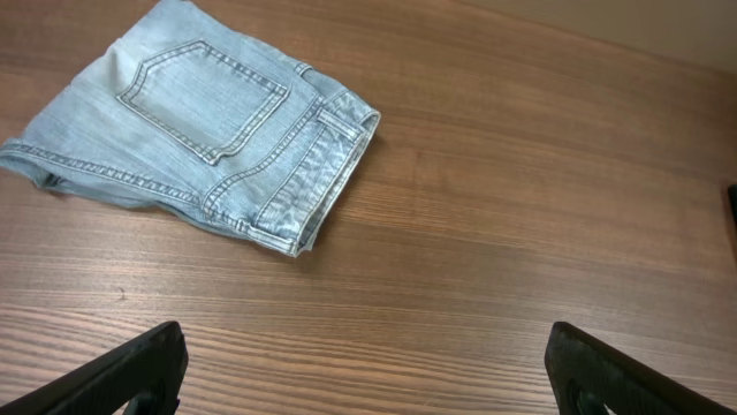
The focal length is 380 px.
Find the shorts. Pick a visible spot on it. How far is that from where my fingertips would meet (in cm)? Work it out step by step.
Where the fingertips would meet: at (365, 341), depth ~ 9.5 cm
Shorts: at (200, 127), depth ~ 36.2 cm
Ahead = object depth - fingertip depth = 36.2 - 9.5 = 26.7 cm
Right of the fingertips ~ -16.3 cm
Down from the fingertips ~ -11.3 cm
Straight-line distance = sqrt(ahead**2 + right**2 + down**2) = sqrt(26.7**2 + (-16.3)**2 + (-11.3)**2) = 33.3 cm
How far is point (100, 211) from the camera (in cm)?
33.9
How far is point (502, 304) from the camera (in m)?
0.390
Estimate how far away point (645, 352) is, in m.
0.406
